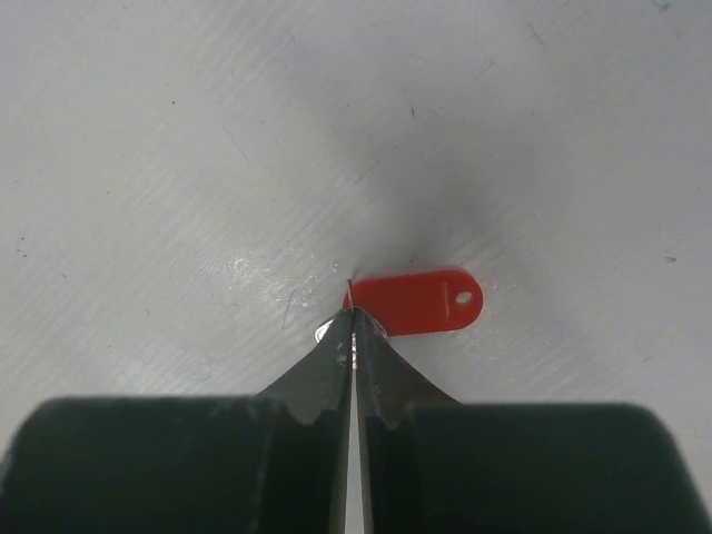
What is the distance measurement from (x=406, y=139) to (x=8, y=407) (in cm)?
19.3

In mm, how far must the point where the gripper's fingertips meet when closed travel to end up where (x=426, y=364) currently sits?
32

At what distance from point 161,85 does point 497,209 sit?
0.399 feet

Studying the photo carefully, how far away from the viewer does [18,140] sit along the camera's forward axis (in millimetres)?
155

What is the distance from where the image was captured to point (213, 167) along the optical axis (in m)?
0.151

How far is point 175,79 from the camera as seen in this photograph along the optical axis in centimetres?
14.6

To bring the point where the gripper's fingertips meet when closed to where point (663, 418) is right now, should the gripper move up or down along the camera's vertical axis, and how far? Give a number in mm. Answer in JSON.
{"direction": "down", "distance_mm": 35}

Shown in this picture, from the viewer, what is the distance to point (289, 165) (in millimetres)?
148

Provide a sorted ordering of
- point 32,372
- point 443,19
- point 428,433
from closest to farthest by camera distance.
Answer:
1. point 428,433
2. point 443,19
3. point 32,372

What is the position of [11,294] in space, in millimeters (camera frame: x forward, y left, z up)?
(168, 135, -8)

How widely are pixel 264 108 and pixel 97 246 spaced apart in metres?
0.081

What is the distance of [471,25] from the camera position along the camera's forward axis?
5.31 inches

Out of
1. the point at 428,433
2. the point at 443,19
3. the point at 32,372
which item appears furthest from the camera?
the point at 32,372

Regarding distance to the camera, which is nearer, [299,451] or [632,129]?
[299,451]

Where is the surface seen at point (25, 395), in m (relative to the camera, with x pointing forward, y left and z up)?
(0.177, 0.137, -0.050)

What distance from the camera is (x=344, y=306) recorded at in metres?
0.156

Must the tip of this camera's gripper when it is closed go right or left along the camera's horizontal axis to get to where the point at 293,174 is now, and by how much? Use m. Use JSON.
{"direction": "left", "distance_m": 0.021}

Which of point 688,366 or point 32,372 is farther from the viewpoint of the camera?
point 32,372

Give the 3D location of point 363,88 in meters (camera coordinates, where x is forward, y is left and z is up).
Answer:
(0.141, -0.002, 0.060)

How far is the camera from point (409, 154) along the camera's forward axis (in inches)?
5.68

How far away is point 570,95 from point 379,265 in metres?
0.082

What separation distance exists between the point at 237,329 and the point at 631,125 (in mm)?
151

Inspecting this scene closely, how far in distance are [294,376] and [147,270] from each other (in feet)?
0.320

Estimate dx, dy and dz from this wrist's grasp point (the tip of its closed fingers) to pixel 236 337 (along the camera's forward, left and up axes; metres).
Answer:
(0.013, 0.044, -0.007)

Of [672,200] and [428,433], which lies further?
[672,200]

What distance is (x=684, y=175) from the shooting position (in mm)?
138

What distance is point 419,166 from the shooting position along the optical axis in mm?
145
